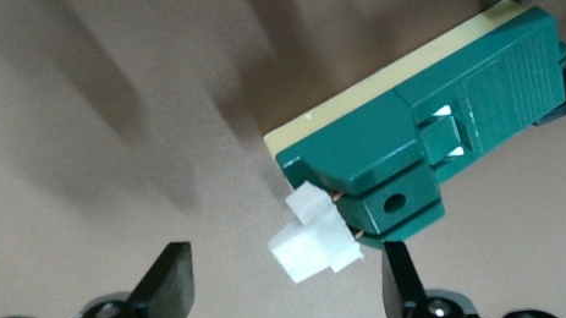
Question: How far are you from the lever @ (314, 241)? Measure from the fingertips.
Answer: 1.6 centimetres.

